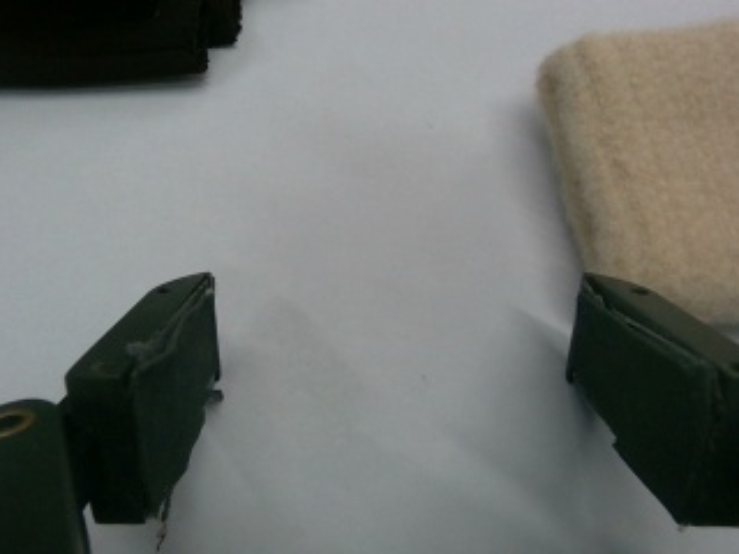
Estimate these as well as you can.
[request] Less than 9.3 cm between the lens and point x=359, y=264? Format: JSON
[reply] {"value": false}
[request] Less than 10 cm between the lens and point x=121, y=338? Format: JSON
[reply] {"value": true}
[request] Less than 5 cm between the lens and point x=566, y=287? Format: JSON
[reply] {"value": false}
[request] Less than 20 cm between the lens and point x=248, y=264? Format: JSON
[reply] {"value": true}
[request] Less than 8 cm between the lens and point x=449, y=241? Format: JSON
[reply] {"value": false}
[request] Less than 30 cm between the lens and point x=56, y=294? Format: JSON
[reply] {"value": true}
